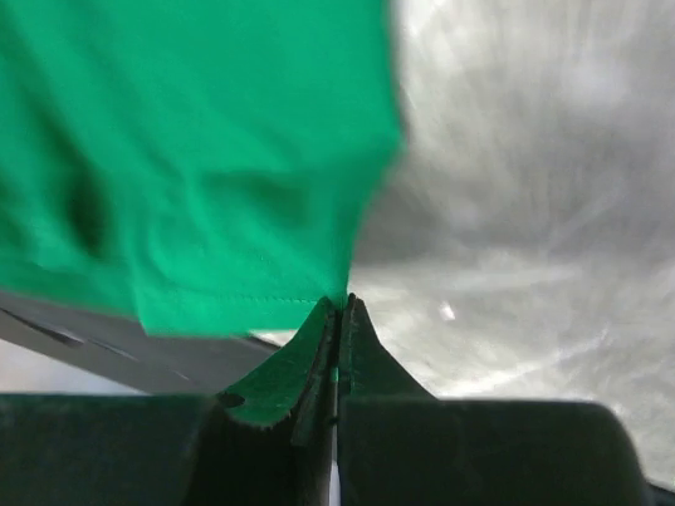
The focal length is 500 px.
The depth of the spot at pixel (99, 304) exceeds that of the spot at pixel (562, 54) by 11.8 cm.
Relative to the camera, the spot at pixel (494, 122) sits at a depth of 13.0 cm.
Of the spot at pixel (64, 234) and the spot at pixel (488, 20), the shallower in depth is the spot at pixel (488, 20).
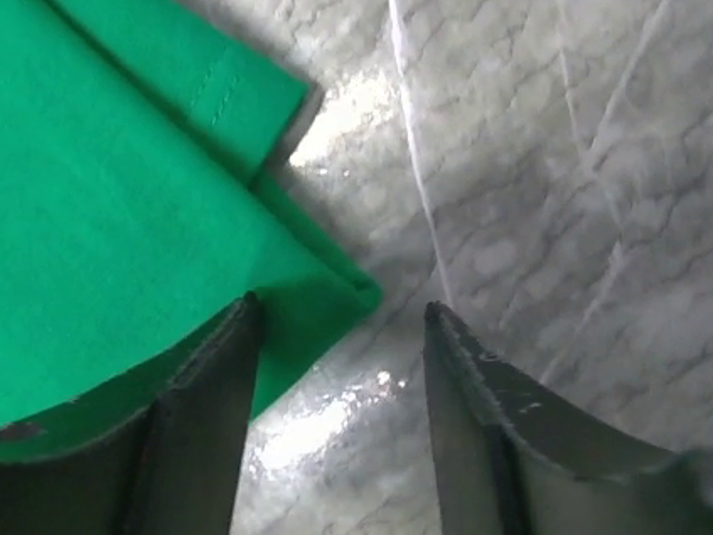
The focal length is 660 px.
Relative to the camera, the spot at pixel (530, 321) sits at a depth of 14.9 cm.
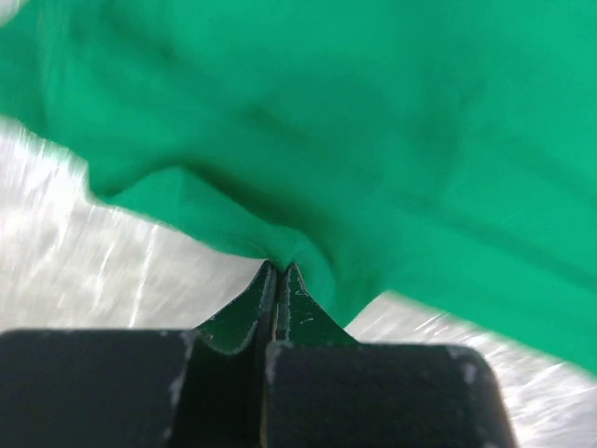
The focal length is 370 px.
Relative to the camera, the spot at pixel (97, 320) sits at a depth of 23.0 cm.
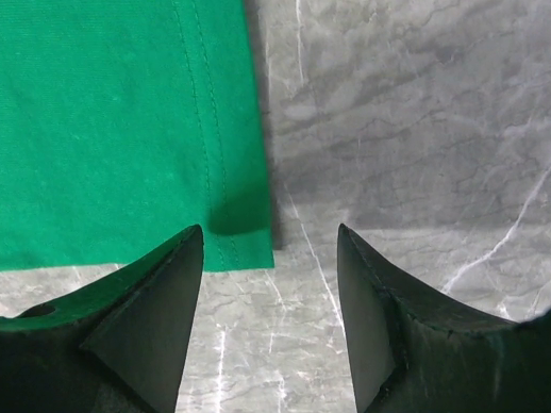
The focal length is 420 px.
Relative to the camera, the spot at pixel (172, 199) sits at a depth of 16.1 cm.
